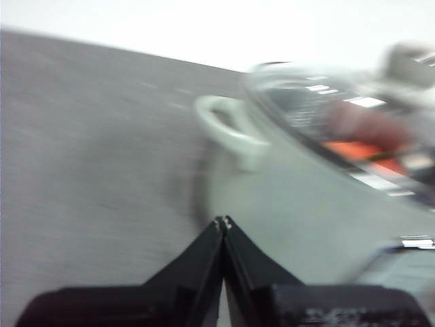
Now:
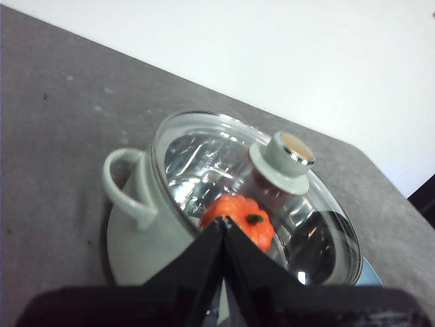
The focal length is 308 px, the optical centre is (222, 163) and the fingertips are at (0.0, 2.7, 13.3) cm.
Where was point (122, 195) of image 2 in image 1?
[221, 127]
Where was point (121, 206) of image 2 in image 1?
[222, 140]
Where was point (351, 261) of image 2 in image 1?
out of view
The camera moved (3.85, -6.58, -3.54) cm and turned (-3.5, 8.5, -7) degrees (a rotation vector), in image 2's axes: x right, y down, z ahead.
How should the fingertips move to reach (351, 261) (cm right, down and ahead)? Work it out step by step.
Match in image 1: out of view, so can't triangulate
Depth: about 31.2 cm
Right of the camera = (x - centre x) * depth / focal length = (351 - 222) * 31.2 / 308 = 13.1 cm
Down from the camera = (y - centre y) * depth / focal length = (261 - 163) * 31.2 / 308 = 9.9 cm
Offset = (right, down, depth) - fingertips = (13.1, 9.9, 31.2) - (0.0, 2.7, 13.3) = (13.1, 7.2, 17.9) cm
Between the fingers? no
